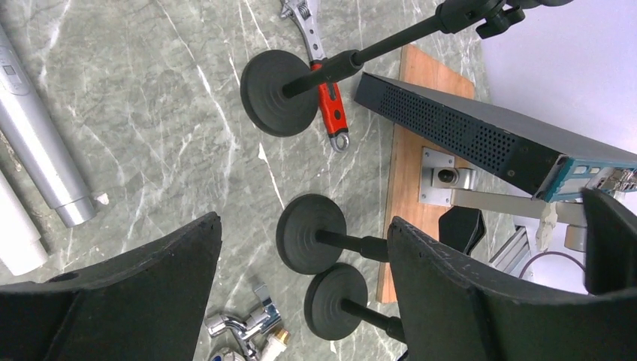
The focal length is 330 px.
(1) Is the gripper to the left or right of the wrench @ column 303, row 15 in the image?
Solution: Right
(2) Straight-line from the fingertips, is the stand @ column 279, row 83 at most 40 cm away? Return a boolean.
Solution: True
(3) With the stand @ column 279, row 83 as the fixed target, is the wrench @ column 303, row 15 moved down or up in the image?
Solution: Down
